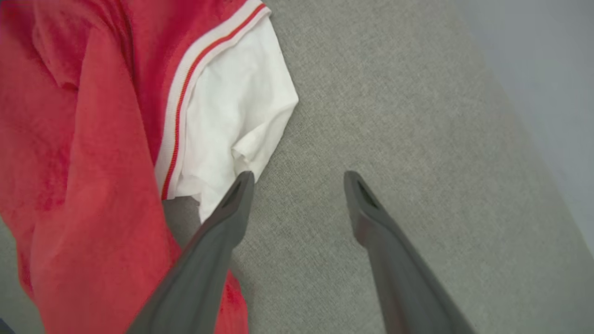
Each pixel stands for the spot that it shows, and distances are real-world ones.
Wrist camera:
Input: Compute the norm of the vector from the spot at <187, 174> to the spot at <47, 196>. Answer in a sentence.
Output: I'd say 9.1 centimetres.
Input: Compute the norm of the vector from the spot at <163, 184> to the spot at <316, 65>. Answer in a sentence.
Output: I'd say 14.0 centimetres.
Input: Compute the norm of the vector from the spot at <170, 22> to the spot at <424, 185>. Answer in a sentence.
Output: I'd say 22.4 centimetres.
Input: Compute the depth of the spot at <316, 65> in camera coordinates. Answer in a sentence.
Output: Its depth is about 17.3 centimetres.
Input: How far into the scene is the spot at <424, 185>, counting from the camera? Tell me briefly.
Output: Estimated at 19.1 centimetres.
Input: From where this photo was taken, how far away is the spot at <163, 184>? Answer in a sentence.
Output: It's about 15.1 centimetres away.
